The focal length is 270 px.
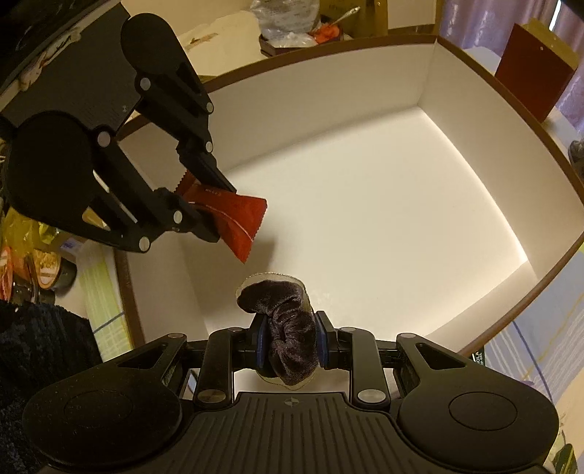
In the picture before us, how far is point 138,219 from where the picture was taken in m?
0.12

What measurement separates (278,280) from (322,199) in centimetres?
14.7

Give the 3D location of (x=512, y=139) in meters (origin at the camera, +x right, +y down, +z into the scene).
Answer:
(0.206, -0.105, 0.176)

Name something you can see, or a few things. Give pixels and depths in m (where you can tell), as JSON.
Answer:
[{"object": "dark velvet scrunchie", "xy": [292, 328], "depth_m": 0.108}, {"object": "dark red box", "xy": [533, 69]}]

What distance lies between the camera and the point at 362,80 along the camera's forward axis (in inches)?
8.96

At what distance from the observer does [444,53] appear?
0.635 feet

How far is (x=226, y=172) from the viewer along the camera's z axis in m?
0.27

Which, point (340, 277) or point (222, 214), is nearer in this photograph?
point (222, 214)

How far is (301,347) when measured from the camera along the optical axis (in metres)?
0.11

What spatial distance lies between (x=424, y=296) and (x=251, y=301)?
15.8 centimetres

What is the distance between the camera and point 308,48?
0.598ft

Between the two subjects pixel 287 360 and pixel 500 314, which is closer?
pixel 287 360

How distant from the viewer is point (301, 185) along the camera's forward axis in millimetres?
252

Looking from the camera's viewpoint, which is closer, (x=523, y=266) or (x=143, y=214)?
(x=143, y=214)

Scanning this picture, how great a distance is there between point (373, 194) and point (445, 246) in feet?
0.27

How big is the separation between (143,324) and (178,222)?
6.6cm

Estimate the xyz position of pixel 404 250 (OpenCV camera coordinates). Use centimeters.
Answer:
(9.7, -0.1, 22.1)

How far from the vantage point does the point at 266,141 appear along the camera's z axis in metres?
0.26
